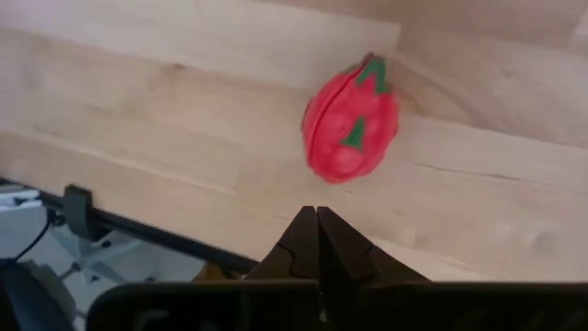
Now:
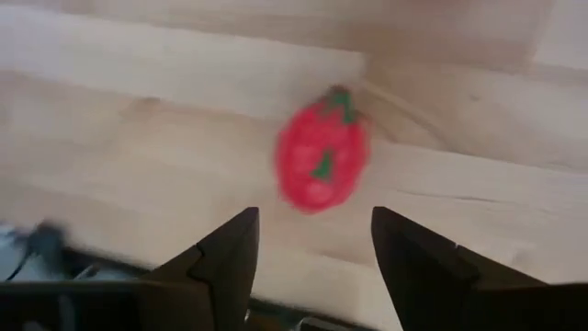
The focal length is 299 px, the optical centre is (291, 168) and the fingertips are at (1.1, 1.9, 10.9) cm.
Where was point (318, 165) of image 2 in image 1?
[349, 134]
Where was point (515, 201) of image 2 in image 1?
[545, 181]
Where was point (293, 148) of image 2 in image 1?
[324, 115]
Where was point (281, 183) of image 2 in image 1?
[309, 151]
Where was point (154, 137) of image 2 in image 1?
[179, 104]
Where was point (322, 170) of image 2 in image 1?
[352, 139]
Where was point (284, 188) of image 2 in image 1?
[311, 155]
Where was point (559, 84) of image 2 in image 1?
out of view
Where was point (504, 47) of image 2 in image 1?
[545, 19]
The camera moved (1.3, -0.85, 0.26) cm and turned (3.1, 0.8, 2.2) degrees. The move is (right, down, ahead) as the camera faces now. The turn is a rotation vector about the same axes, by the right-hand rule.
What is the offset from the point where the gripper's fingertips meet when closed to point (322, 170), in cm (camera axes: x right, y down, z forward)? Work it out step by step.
Match in image 1: (352, 139)
Lens distortion: small
Corrected for the turn = (352, 139) rotated by (-3.1, -0.8, -2.2) degrees = (347, 153)
Shift in x = 347 - 322 = 25 px
Pixels from centre = 347 - 291 = 56 px
Depth = (focal length * move right - pixels from centre * move ahead) / shift = (299 * 1.3 - 56 * 0.26) / 25 = (388.7 - 14.56) / 25 = 374.14 / 25 = 15.0 cm
Right of the camera = (x - centre x) * depth / focal length = (322 - 291) * 15.0 / 299 = 1.6 cm
Down from the camera = (y - centre y) * depth / focal length = (170 - 168) * 15.0 / 299 = 0.1 cm
Offset = (right, down, depth) - fingertips = (1.6, 0.1, 15.0) - (1.1, 1.9, 10.9) = (0.5, -1.8, 4.1) cm
Would the fingertips close on that exact spot? no
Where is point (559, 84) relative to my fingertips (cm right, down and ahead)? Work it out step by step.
Match in image 1: out of view, so can't triangulate
Depth by eye ~ 14.4 cm
Right of the camera ~ 13.1 cm
Down from the camera ~ -4.1 cm
Offset = (right, down, depth) - fingertips = (13.1, -4.1, 14.4) - (1.1, 1.9, 10.9) = (12.0, -6.0, 3.5) cm
Would the fingertips close on that exact spot? no
